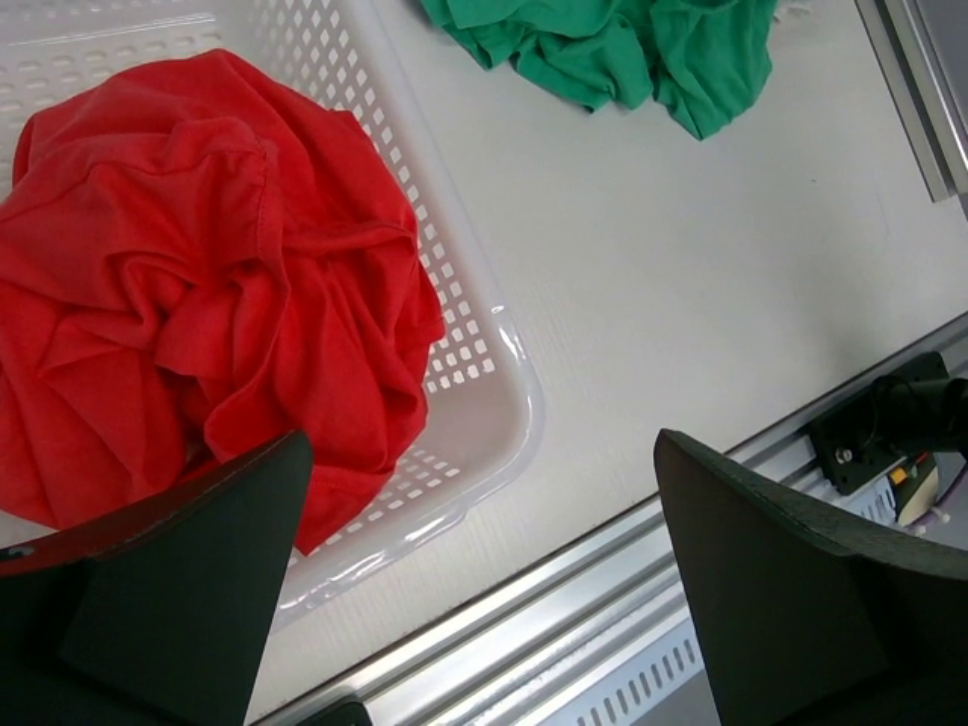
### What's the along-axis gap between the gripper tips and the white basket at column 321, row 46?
about 10 in

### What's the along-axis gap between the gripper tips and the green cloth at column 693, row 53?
about 16 in

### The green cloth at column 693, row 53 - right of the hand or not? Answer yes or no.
yes

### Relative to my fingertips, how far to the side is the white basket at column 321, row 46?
left by 3 in

